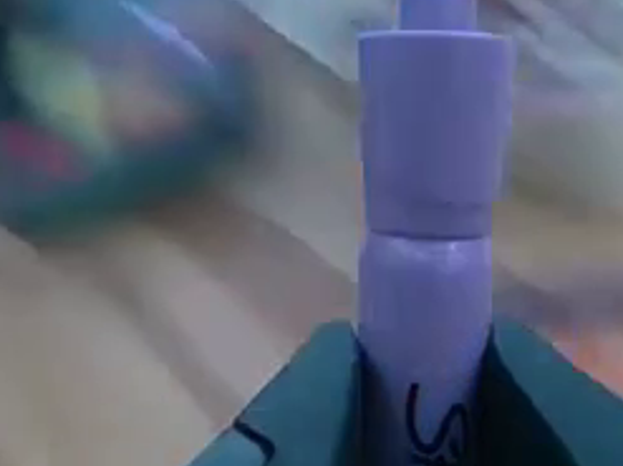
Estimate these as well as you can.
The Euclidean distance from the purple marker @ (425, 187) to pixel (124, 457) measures 30.4 centimetres.
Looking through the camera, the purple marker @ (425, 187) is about 8.7 centimetres away.
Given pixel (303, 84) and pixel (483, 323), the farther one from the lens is pixel (303, 84).
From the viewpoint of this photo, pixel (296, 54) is 44.8 centimetres away.
